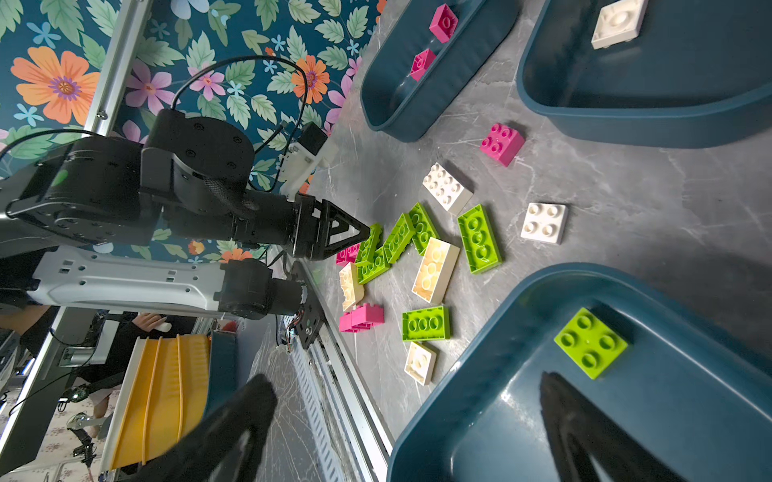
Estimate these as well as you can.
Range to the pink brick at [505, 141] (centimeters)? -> 27.7 cm
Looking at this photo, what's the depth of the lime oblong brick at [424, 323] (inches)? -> 12.0 in
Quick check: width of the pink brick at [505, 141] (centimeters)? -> 3.5 cm
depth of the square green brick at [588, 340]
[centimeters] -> 18.1 cm
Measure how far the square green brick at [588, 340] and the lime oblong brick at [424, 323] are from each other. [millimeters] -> 161 mm
